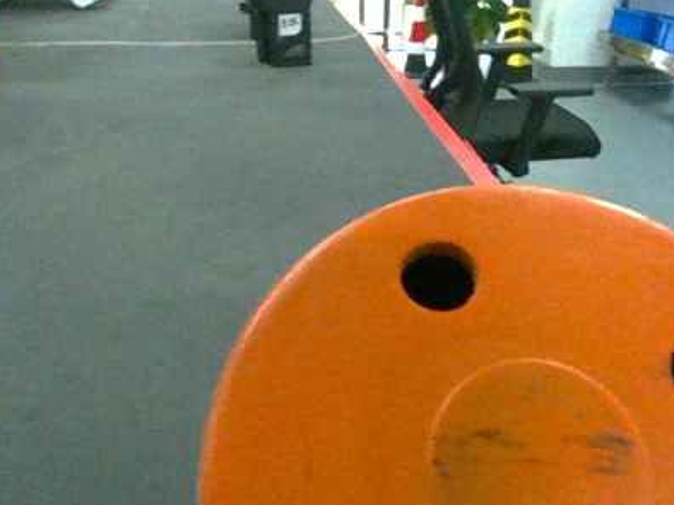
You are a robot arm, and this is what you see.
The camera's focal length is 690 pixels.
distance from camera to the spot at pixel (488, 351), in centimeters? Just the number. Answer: 7.7
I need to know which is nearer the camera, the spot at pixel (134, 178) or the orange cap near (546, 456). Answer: orange cap near (546, 456)
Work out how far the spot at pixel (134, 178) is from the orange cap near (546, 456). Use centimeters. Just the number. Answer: 77.8
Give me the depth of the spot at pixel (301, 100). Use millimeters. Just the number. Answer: 1105
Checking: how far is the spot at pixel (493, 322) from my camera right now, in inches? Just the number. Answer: 3.1
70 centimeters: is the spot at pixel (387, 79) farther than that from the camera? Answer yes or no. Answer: Yes
